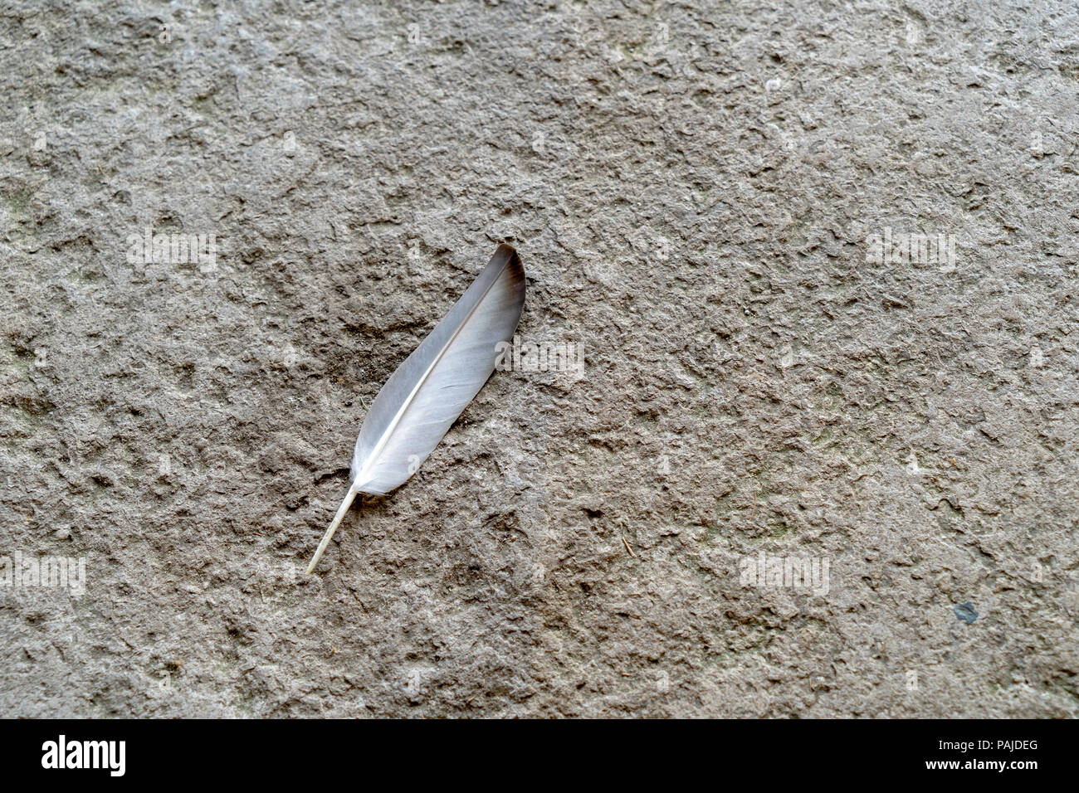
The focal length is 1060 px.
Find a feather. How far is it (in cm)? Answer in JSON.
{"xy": [434, 384], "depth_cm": 31.4}
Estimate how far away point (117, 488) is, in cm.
31.4
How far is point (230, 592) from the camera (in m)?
0.307
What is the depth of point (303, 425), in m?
0.318
